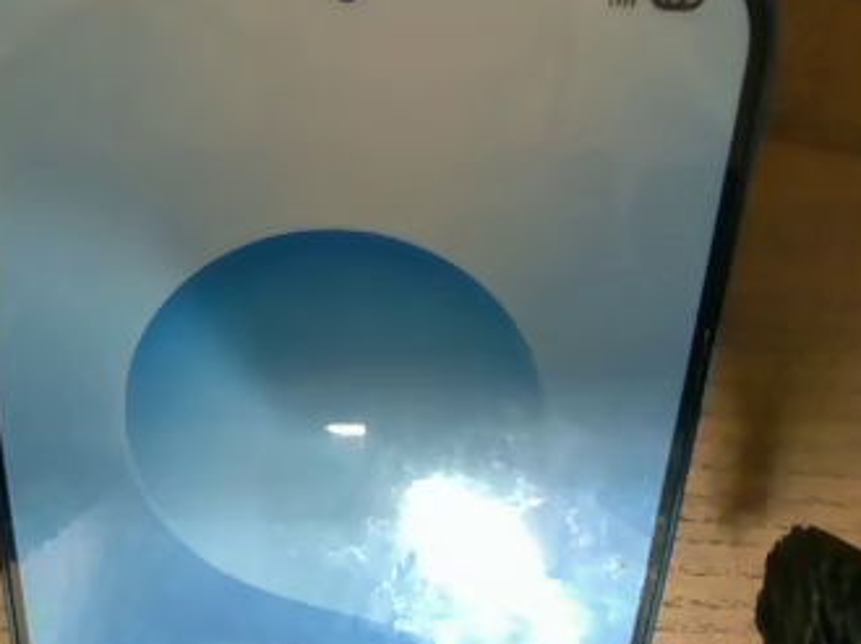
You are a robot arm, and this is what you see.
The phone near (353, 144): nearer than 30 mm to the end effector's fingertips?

No.

